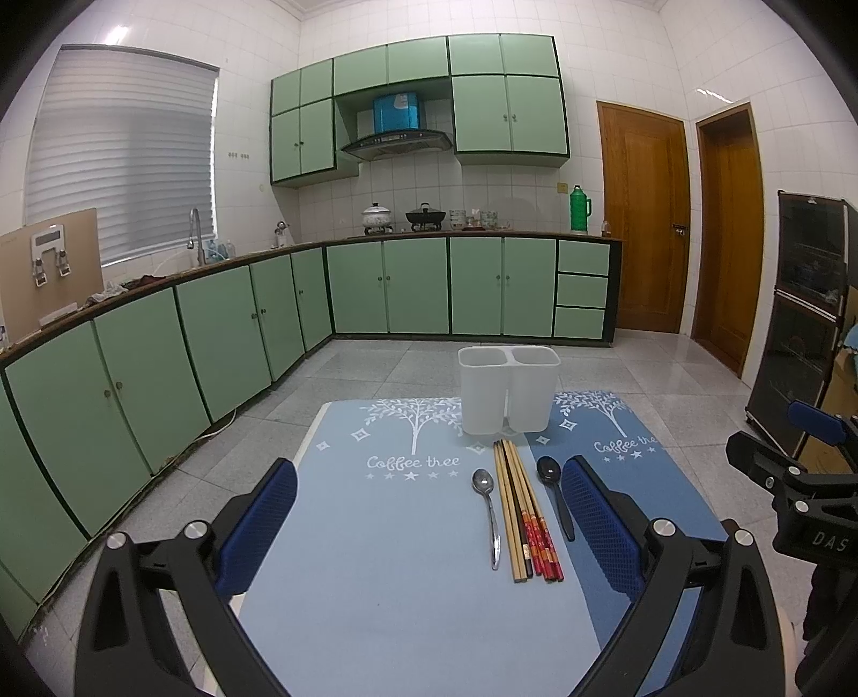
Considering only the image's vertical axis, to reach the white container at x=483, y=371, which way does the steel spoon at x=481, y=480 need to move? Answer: up
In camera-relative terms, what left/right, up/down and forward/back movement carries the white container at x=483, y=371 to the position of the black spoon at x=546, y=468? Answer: 3.2 inches to the right, 5.1 inches down, 1.9 inches back
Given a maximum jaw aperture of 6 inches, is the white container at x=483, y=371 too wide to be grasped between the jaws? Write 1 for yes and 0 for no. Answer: 0
